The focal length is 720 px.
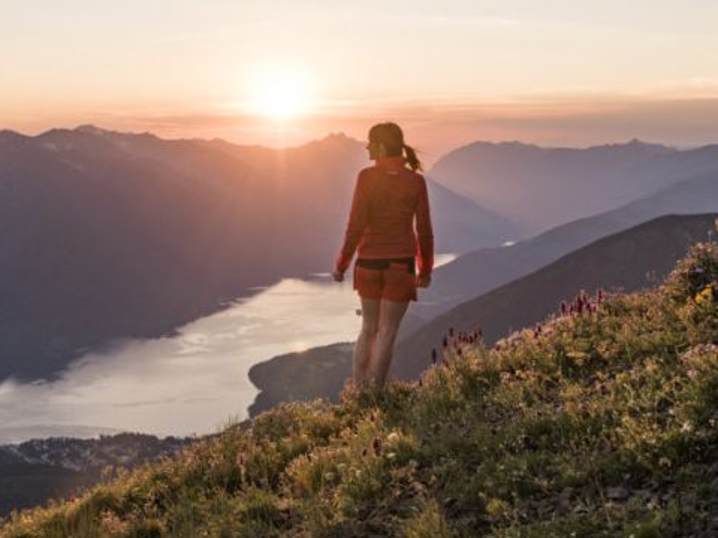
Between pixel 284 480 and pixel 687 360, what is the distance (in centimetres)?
392

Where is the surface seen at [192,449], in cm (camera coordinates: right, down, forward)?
(-216, 231, 923)

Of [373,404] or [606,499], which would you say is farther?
[373,404]

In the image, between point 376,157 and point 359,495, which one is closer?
point 359,495

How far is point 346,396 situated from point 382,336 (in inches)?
38.6

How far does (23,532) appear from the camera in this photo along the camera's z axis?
7.98 m

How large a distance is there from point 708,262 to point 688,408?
4700 mm

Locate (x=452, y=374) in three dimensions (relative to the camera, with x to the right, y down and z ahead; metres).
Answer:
(1.07, 1.23, 8.65)

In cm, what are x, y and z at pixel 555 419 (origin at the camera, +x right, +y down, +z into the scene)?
(163, 125, 631)

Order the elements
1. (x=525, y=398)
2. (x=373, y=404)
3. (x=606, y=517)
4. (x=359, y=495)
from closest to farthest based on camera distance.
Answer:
(x=606, y=517), (x=359, y=495), (x=525, y=398), (x=373, y=404)

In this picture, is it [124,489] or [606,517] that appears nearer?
[606,517]

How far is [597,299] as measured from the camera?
10.1m

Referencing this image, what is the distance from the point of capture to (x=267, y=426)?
922 centimetres

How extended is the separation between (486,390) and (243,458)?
109 inches

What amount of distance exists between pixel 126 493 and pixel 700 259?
781 cm

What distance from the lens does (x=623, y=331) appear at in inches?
324

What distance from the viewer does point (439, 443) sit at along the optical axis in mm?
6622

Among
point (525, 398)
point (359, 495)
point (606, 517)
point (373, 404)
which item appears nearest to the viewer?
point (606, 517)

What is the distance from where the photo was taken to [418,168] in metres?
9.53

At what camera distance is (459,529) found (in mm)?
5096

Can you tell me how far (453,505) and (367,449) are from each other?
163cm

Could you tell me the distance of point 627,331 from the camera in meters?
8.10

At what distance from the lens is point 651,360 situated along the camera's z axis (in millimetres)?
6859
